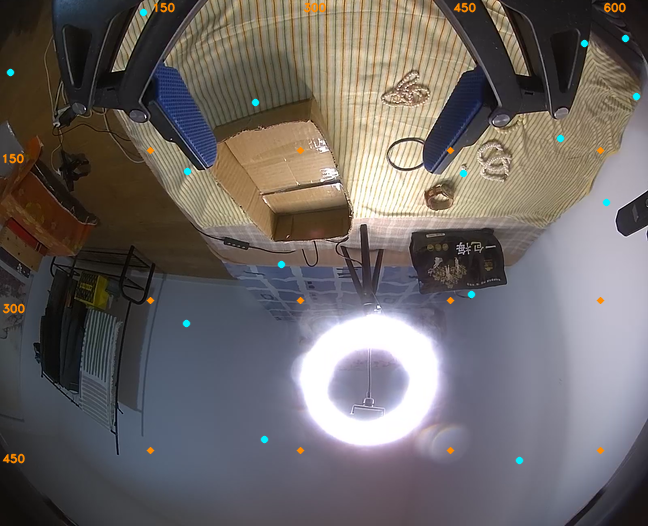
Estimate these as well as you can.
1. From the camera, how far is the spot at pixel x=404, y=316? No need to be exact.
1238mm
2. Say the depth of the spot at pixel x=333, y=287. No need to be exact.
1010mm
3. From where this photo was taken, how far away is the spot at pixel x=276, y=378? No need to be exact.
1581mm
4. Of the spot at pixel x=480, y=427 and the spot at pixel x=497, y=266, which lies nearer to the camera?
The spot at pixel x=497, y=266
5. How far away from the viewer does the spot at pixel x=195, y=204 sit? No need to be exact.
490mm
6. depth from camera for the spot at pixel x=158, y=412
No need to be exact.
1373mm
